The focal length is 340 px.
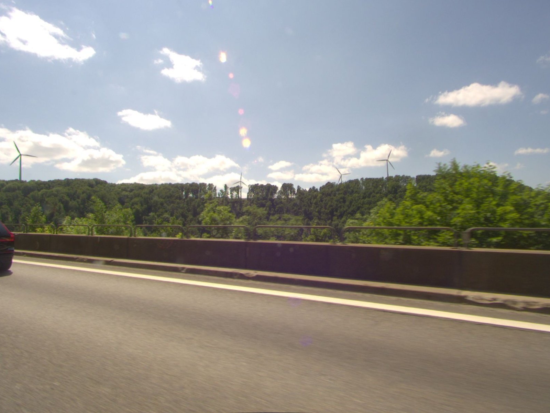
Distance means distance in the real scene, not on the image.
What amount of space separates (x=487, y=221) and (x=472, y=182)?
6.34ft

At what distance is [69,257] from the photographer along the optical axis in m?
12.0

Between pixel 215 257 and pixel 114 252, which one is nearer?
pixel 215 257

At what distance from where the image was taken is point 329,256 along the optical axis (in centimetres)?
772

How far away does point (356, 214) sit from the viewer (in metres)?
19.3

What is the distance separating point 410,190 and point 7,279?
43.6 feet

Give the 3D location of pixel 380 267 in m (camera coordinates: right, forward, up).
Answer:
(2.21, 7.13, -1.24)

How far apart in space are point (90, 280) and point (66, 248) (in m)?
6.36

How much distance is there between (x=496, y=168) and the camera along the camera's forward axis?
11.5m

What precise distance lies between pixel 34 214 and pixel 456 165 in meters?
27.4

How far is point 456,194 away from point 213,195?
11.1 m

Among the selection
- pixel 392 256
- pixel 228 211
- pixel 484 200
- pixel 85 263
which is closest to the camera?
pixel 392 256

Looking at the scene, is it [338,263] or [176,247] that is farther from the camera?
[176,247]

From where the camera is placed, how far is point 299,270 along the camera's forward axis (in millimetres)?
8106

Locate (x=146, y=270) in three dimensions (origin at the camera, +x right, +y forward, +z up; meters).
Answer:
(-3.72, 9.64, -1.77)

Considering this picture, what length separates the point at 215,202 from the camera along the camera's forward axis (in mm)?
16984

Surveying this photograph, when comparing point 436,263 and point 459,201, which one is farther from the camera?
point 459,201

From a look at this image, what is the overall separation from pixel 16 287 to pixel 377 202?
13.6 m

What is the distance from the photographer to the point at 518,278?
233 inches

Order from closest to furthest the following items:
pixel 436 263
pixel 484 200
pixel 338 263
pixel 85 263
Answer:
pixel 436 263 < pixel 338 263 < pixel 85 263 < pixel 484 200

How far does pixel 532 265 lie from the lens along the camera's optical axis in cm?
583

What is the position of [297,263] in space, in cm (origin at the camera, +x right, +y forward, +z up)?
(54, 813, -133)

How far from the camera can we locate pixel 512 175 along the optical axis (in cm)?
1272
